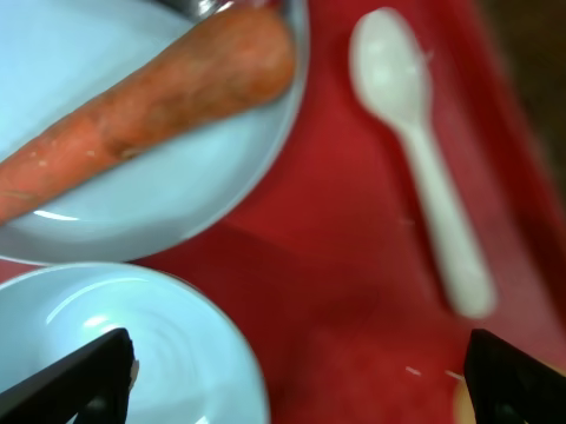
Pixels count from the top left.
Q: the camera and the spot at (409, 244) less than 0.08 meters apart? (yes/no)
A: no
Q: The spot at (120, 130) is how far from the camera, in meters? Leave out the unit.
A: 0.140
Q: Let me check the distance from the spot at (409, 244) to the spot at (54, 161). [meters] Leave out the unit.
A: 0.158
Q: Give me the depth of the spot at (54, 161). [meters] Leave out the unit.
A: 0.143
